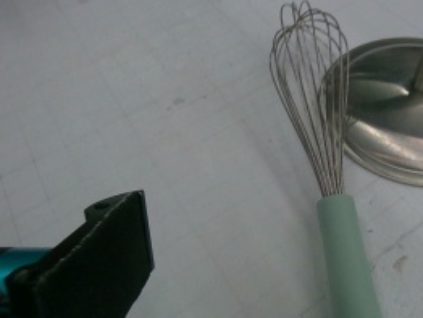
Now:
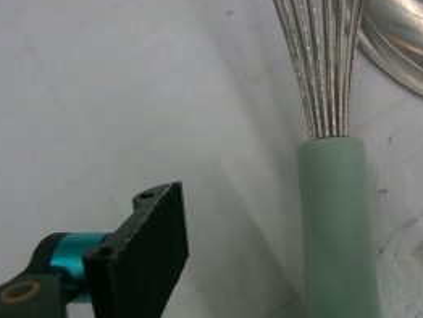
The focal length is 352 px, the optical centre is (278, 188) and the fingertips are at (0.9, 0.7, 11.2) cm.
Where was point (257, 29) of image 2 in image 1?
[286, 148]
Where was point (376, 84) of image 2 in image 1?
[358, 173]
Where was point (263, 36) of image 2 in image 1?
[290, 151]
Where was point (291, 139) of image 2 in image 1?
[311, 205]
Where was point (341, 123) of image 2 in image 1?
[340, 187]
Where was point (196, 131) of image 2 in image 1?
[253, 205]
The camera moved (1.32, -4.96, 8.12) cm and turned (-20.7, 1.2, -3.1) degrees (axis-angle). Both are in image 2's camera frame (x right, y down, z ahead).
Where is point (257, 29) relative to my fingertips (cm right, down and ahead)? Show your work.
Match in image 1: (286, 148)
Lens distortion: small
With the camera's turn undone = (286, 148) rotated by (20.7, -1.2, 3.1) degrees = (285, 8)
Parallax in x = 285 - 257 = 28 px
Pixels from centre = 285 - 278 = 7 px
Depth = (focal length * move right - pixels from centre * move ahead) / parallax = (352 * 1.32 - 7 * 8.12) / 28 = (464.64 - 56.84) / 28 = 407.8 / 28 = 14.6 cm
Right of the camera = (x - centre x) * depth / focal length = (257 - 278) * 14.6 / 352 = -0.9 cm
Down from the camera = (y - centre y) * depth / focal length = (29 - 188) * 14.6 / 352 = -6.6 cm
Offset = (right, down, depth) - fingertips = (-0.9, -6.6, 14.6) - (0.9, 0.7, 11.2) = (-1.8, -7.3, 3.4) cm
Would the fingertips close on that exact spot? no
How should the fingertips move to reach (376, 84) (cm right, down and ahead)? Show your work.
Match in image 1: (358, 173)
Lens distortion: small
With the camera's turn undone = (358, 173) rotated by (20.7, -1.2, 3.1) degrees = (361, 43)
Parallax in y = 43 - 84 = -41 px
Pixels from centre = 43 - 188 = -145 px
Depth = (focal length * move down - pixels from centre * move ahead) / parallax = (352 * (-4.96) - (-145) * 8.12) / (-41) = (-1745.92 - (-1177.4)) / (-41) = -568.52 / (-41) = 13.9 cm
Right of the camera = (x - centre x) * depth / focal length = (376 - 278) * 13.9 / 352 = 3.9 cm
Down from the camera = (y - centre y) * depth / focal length = (84 - 188) * 13.9 / 352 = -4.1 cm
Offset = (right, down, depth) - fingertips = (3.9, -4.1, 13.9) - (0.9, 0.7, 11.2) = (3.0, -4.8, 2.7) cm
Would the fingertips close on that exact spot? no
